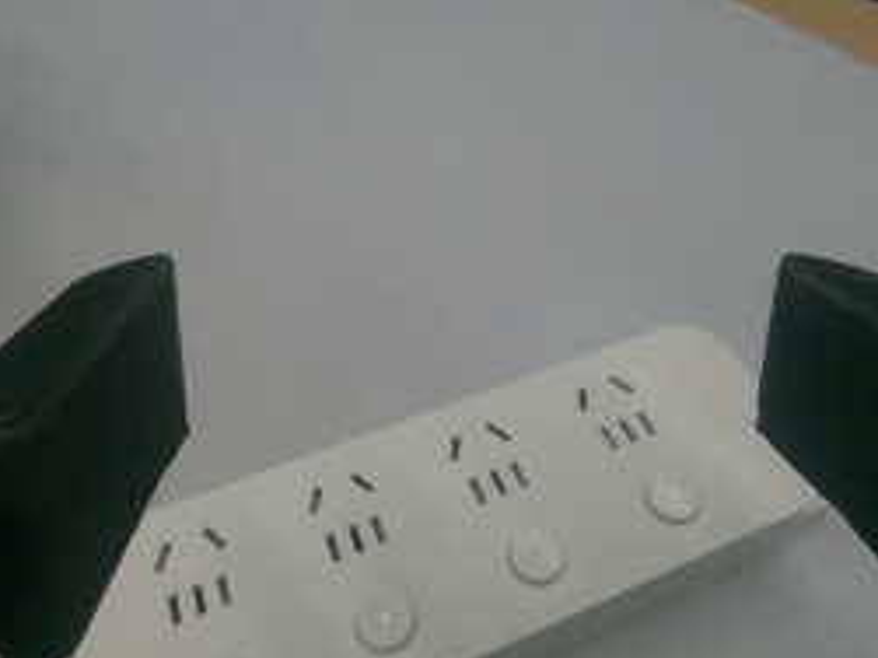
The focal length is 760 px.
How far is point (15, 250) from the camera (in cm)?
32.0
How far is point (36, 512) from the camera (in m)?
0.063
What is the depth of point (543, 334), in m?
0.286
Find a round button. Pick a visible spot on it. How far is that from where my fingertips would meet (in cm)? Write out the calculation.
Where the fingertips would meet: pixel (450, 292), depth ≈ 11.2 cm
Round button: pixel (383, 610), depth ≈ 18.9 cm
Forward = object depth - fingertip depth = 18.9 - 11.2 = 7.7 cm
Right of the fingertips ≈ -1.1 cm
Down from the fingertips ≈ 8.4 cm
Distance = √(forward² + right² + down²) = √(7.7² + (-1.1)² + 8.4²) = 11.4 cm
